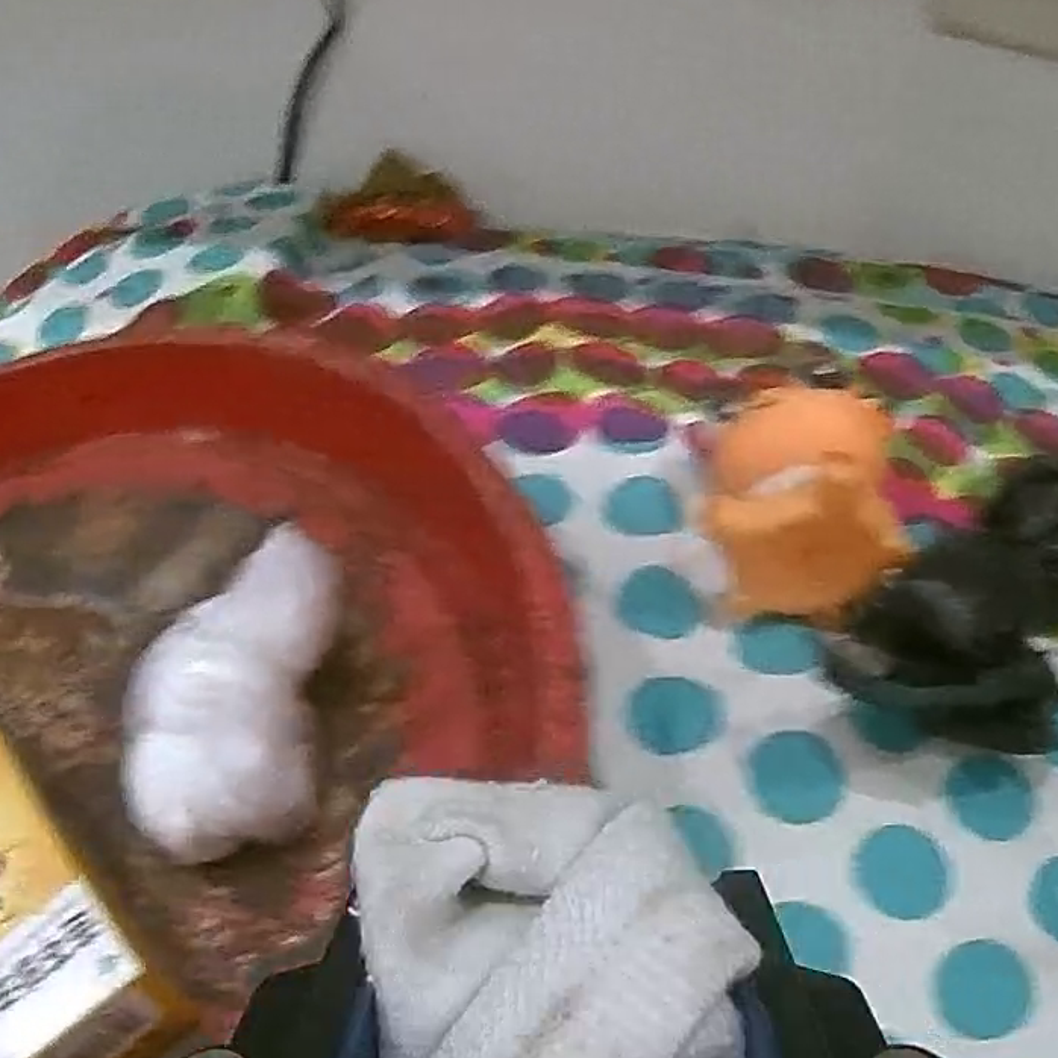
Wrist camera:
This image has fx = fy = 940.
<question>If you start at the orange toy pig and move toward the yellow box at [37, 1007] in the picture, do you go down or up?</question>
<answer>Down</answer>
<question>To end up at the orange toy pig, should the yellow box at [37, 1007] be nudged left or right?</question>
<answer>Right</answer>
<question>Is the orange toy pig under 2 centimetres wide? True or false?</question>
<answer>False</answer>
